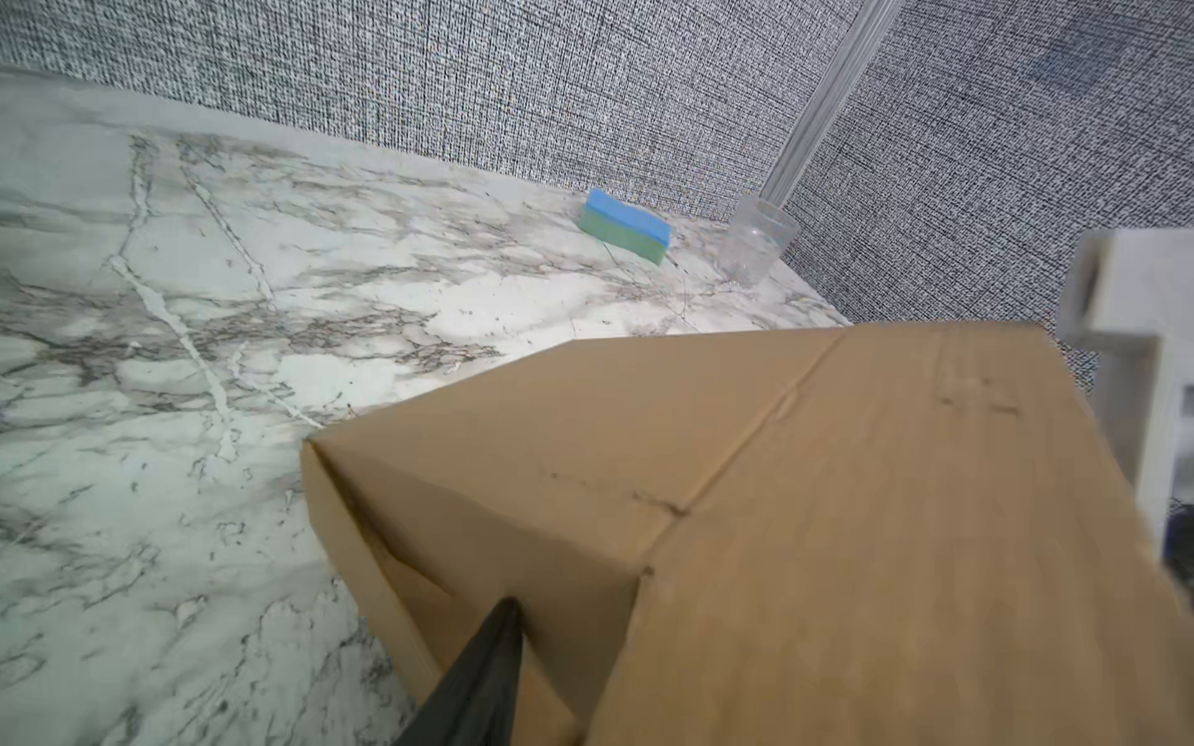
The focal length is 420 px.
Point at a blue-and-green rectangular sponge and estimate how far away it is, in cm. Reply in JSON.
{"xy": [619, 224], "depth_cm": 48.8}
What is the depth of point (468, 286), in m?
0.338
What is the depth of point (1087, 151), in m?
0.476
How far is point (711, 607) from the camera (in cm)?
5.7
